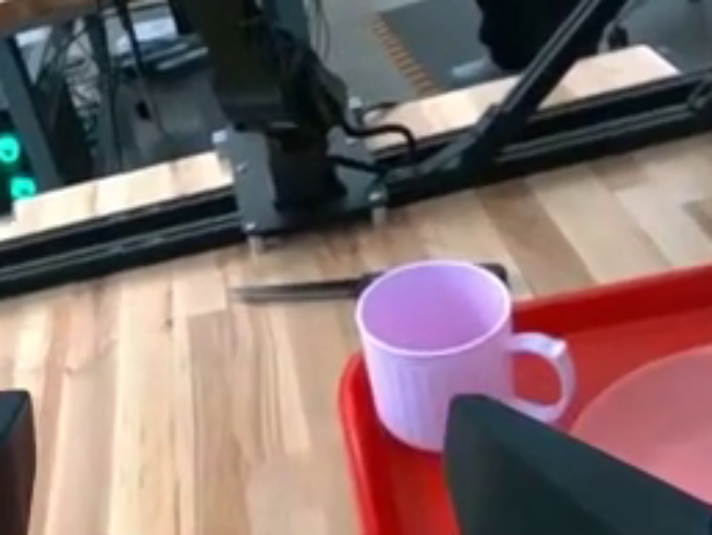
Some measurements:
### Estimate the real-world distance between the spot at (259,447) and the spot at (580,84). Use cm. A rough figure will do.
Close to 51 cm.

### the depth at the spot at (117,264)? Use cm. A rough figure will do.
I'd say 80 cm.

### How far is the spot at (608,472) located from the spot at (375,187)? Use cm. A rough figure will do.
Roughly 73 cm.

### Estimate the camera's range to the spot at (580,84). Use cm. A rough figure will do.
92 cm from the camera.

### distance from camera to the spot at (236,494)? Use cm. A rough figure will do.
It's 57 cm away.

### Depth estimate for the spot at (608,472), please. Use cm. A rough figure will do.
It's roughly 9 cm from the lens.

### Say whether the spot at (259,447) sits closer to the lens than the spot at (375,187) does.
yes

